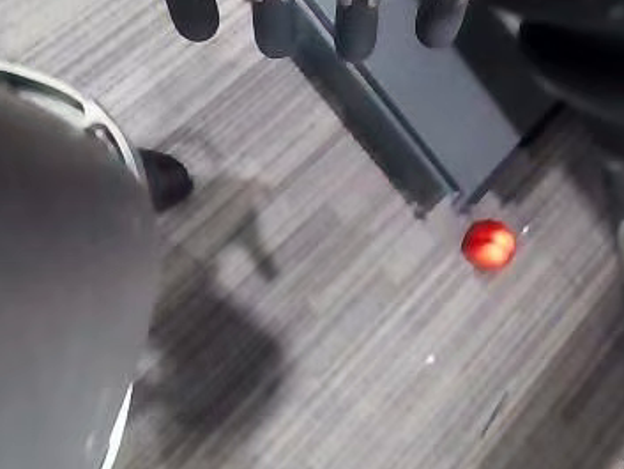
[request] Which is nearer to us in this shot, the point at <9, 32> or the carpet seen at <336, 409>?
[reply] Going with the point at <9, 32>.
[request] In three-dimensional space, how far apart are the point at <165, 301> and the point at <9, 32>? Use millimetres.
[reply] Looks like 304 mm.
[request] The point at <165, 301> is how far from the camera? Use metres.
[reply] Roughly 0.572 m.
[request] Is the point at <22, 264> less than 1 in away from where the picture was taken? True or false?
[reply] false
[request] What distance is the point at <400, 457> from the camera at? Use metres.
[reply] Its depth is about 0.644 m.
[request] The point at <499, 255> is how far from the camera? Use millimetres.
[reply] About 609 mm.
